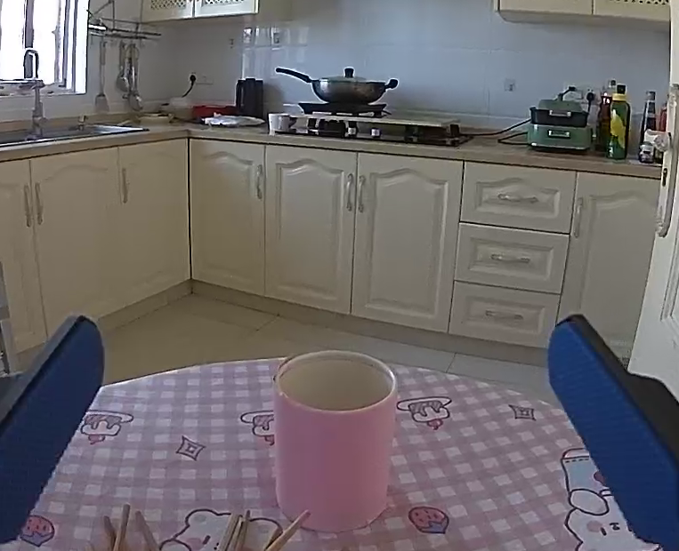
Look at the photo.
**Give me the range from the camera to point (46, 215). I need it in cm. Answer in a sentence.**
The scene depth at point (46, 215) is 165cm.

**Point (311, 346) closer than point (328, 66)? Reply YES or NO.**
YES.

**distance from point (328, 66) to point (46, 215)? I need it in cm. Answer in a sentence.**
As the crow flies, point (328, 66) to point (46, 215) is 147cm.

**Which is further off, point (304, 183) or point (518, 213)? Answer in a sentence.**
Of point (304, 183) and point (518, 213), the one farther from the camera is point (304, 183).

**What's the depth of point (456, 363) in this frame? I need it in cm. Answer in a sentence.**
Point (456, 363) is at a depth of 196cm.

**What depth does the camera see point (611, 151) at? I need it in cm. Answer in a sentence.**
Point (611, 151) has a depth from the camera of 175cm.

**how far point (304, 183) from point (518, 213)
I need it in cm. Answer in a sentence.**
The estimated distance from point (518, 213) to point (304, 183) is 82cm.

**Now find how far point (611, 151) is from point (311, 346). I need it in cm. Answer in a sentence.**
The 3D distance between point (311, 346) and point (611, 151) comes to 132cm.

